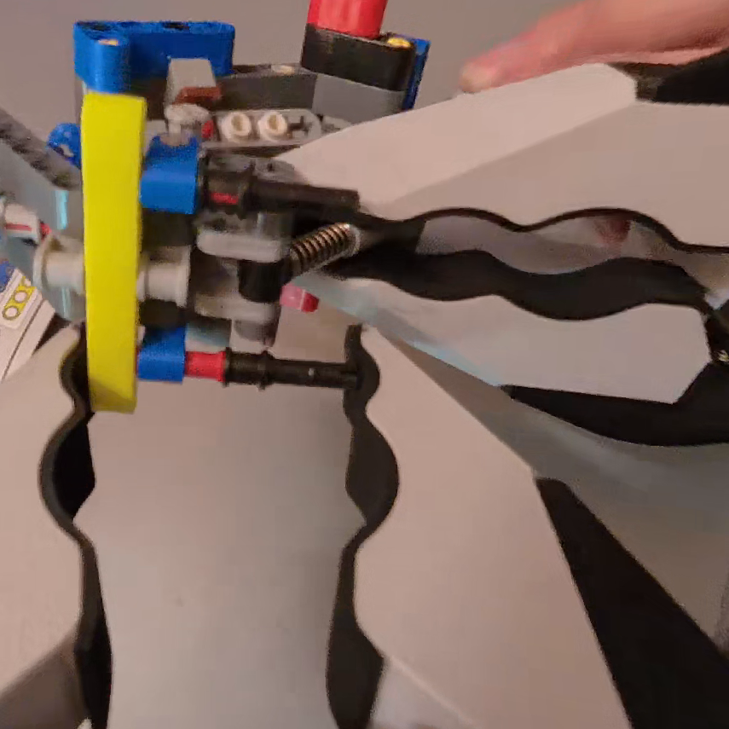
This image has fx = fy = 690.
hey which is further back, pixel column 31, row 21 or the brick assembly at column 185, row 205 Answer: Pixel column 31, row 21.
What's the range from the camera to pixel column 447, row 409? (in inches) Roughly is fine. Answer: About 4 inches.
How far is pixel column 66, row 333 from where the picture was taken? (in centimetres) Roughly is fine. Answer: About 12 centimetres.
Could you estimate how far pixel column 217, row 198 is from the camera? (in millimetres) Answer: About 102 millimetres.
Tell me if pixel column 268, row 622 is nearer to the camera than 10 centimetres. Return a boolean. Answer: False
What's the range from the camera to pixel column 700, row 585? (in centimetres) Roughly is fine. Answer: About 26 centimetres.
